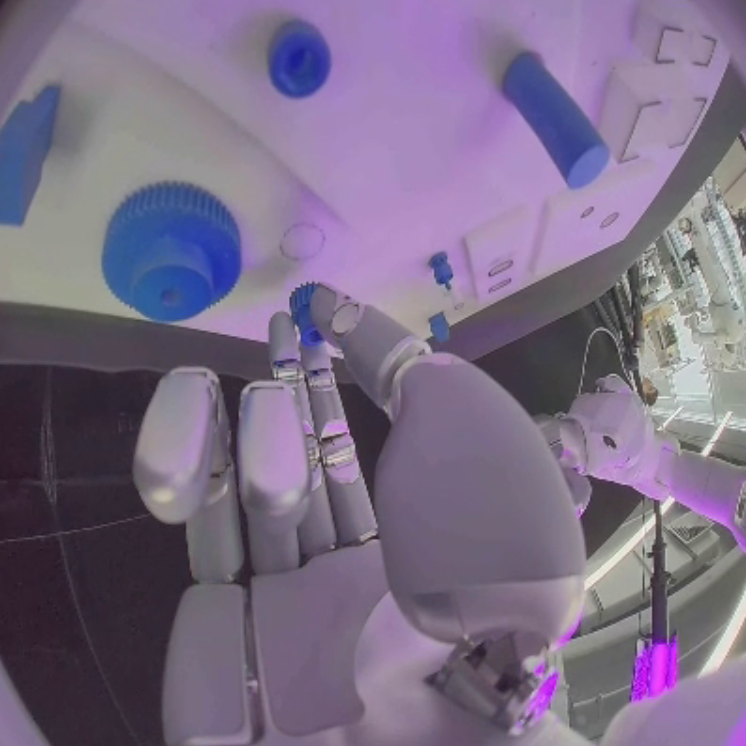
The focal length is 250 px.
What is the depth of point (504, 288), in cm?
24.7
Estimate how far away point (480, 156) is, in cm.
8.7
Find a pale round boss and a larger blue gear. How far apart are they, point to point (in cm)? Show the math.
Pale round boss: at (301, 243), depth ≈ 11.8 cm
Larger blue gear: at (171, 250), depth ≈ 6.7 cm
Gap across the image ≈ 4.0 cm
Depth gap = 11.8 − 6.7 = 5.1 cm
Straight-line distance = √(gap across the image² + depth gap²) = √(4.0² + 5.1²) = 6.5 cm
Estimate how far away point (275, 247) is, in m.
0.11
